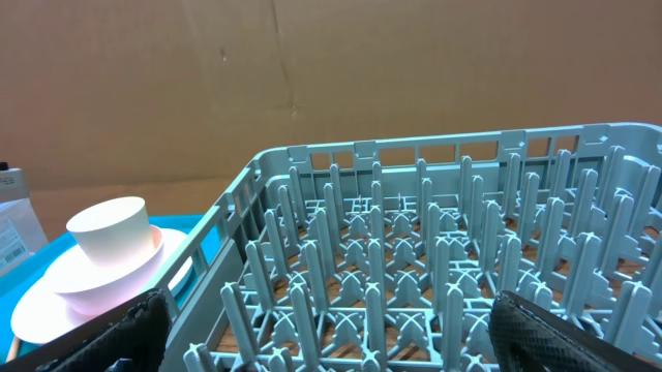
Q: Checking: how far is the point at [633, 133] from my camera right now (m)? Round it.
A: approx. 0.34 meters
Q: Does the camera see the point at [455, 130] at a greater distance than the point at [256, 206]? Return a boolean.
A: true
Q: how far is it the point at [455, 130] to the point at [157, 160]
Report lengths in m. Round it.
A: approx. 0.57 meters
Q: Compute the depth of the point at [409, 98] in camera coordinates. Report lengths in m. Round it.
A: approx. 0.54 meters
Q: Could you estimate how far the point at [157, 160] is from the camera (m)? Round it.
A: approx. 0.67 meters
